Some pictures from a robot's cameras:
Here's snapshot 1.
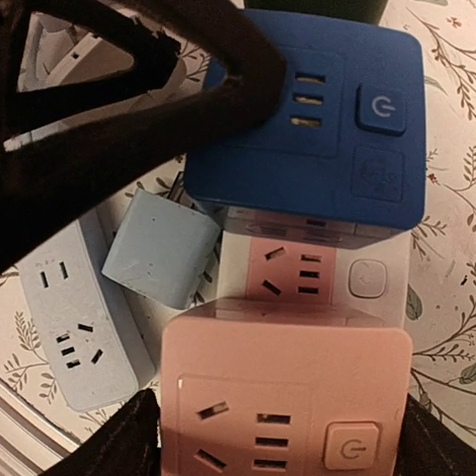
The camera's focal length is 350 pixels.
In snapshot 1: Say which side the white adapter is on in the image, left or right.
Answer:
left
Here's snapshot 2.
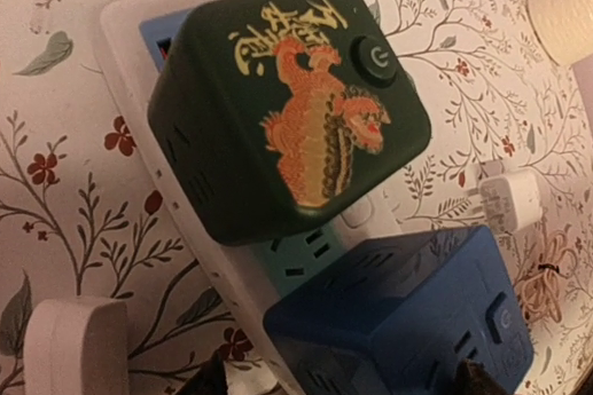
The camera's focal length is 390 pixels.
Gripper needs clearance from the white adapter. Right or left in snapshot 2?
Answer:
left
